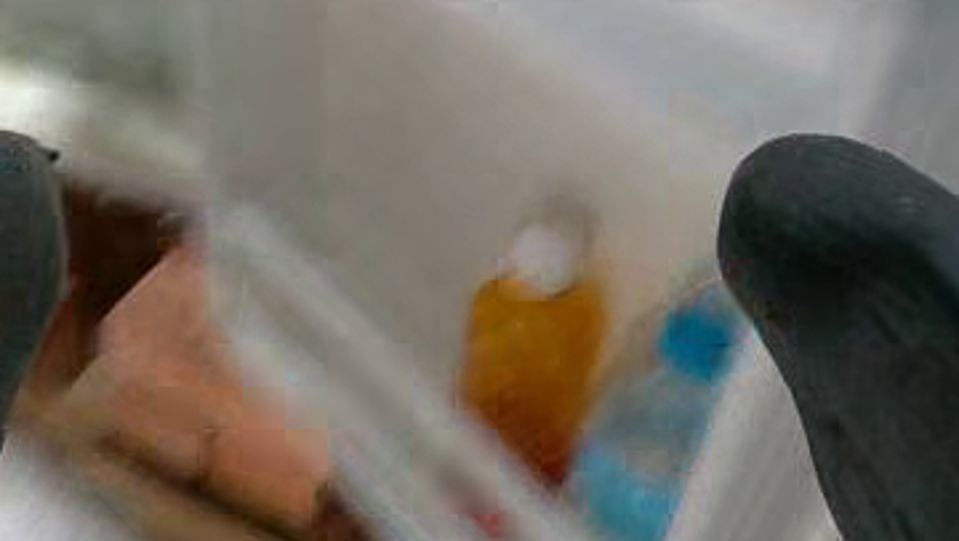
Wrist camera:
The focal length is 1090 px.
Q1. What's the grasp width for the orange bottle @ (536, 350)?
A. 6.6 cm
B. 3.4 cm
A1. A.

